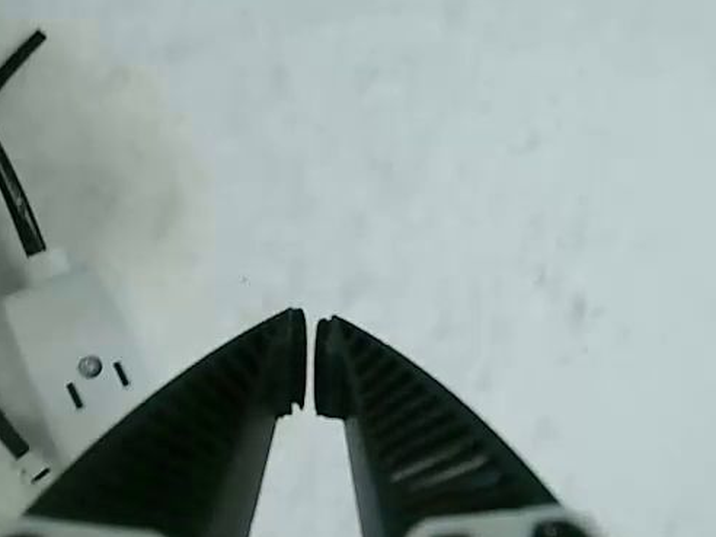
the loose white socket near (86, 361) to pixel (296, 16) dist ... 12.9 cm
measured depth of the loose white socket near (86, 361) ... 16.2 cm
pixel (63, 384) z-depth ... 15.6 cm
